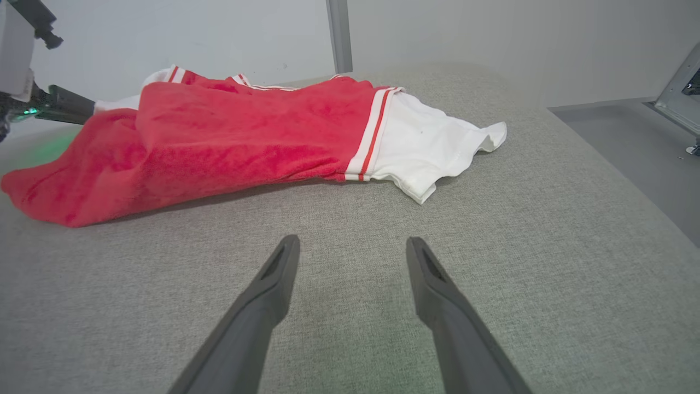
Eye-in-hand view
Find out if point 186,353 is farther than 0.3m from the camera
No.

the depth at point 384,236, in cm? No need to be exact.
18cm.

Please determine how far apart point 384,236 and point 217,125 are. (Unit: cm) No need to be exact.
16cm.

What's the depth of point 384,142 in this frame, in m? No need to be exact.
0.23m.

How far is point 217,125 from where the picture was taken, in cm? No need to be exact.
21cm.

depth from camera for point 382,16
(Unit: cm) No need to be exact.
57cm.

